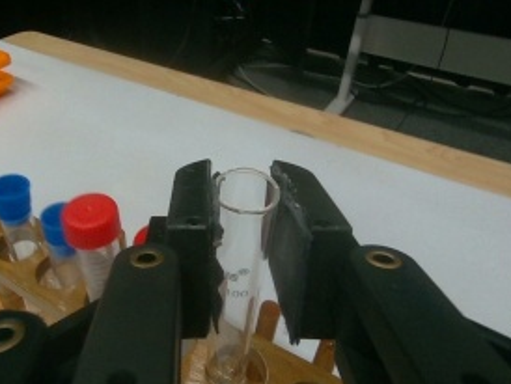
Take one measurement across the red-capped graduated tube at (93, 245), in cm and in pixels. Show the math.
Physical size ≈ 1.6 cm
Endpoints: (77, 251), (120, 238)
Apparent size = √((120 - 77)² + (251 - 238)²) = 45 px
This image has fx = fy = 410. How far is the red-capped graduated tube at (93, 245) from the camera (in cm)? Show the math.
Depth = focal length · physical size / apparent size = 410 · 1.6 / 45 = 14.6 cm
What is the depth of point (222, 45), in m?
1.896
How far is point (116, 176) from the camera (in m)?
0.374
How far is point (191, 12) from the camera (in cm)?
157.8
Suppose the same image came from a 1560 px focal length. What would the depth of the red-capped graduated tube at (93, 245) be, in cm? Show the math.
Depth = focal length · physical size / apparent size = 1560 · 1.6 / 45 = 55.5 cm
